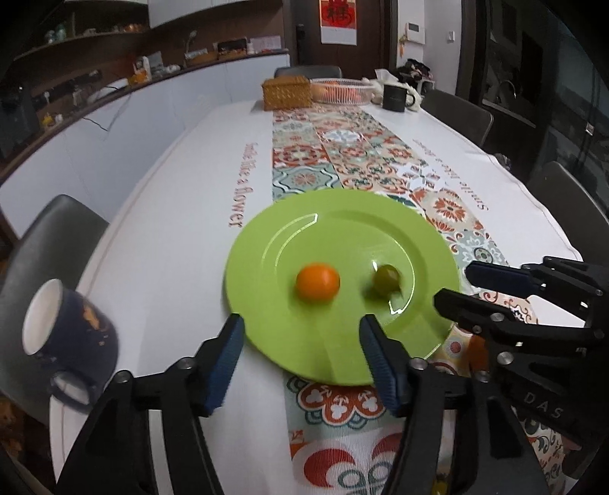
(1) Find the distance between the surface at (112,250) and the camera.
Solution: 26.4 cm
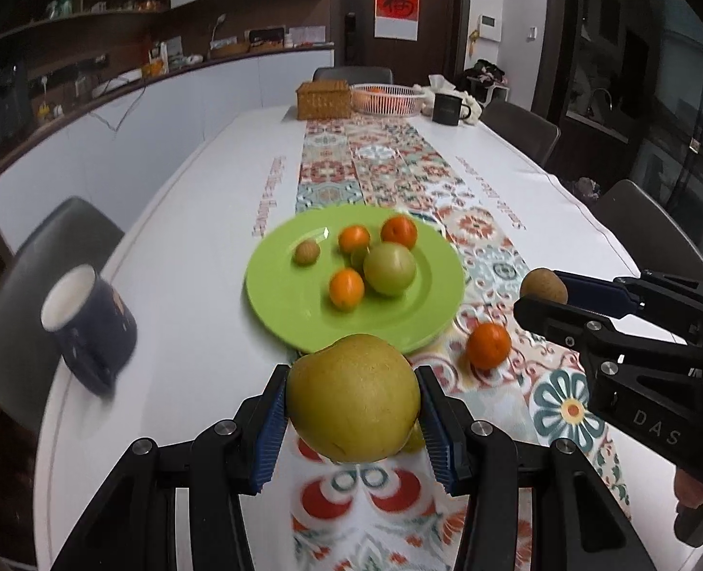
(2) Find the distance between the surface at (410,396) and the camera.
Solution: 9.2 cm
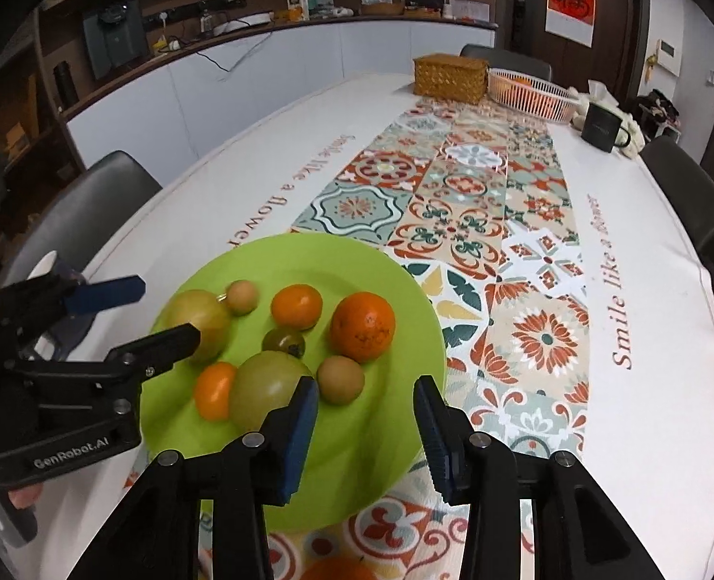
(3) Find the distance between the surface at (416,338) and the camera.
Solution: 18.1 cm
